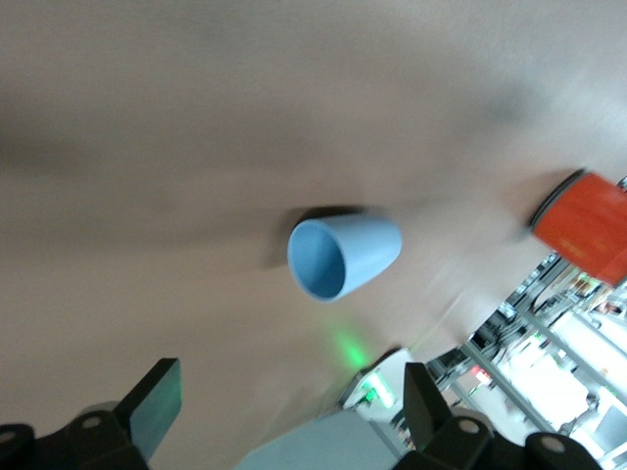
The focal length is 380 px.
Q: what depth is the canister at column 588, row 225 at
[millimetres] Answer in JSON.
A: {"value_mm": 763}
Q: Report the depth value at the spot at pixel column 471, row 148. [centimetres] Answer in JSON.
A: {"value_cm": 46.7}
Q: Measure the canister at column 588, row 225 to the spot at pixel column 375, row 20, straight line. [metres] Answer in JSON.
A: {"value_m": 0.725}
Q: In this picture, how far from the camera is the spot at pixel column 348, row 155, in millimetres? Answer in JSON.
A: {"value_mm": 343}
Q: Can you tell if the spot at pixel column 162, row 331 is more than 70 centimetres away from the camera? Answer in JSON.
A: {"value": false}
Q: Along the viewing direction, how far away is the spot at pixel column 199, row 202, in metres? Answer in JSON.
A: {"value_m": 0.279}
